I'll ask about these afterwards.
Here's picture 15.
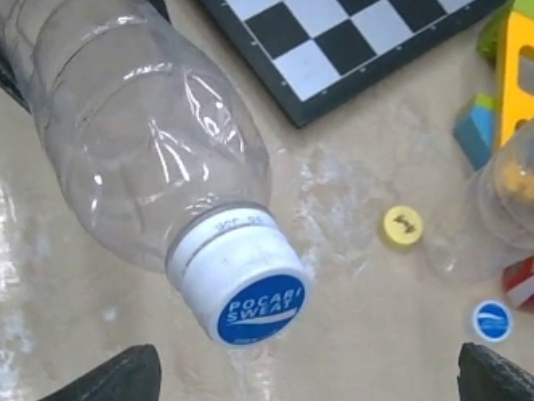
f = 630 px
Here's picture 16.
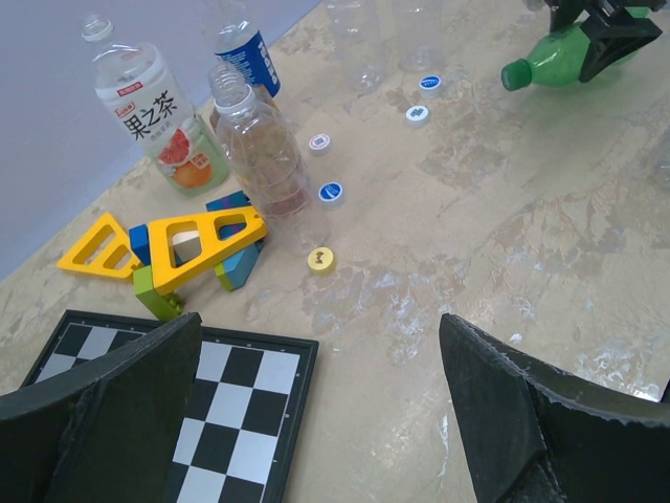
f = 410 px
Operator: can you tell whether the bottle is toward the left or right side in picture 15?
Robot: Left
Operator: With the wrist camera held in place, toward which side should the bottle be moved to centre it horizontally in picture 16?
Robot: Right
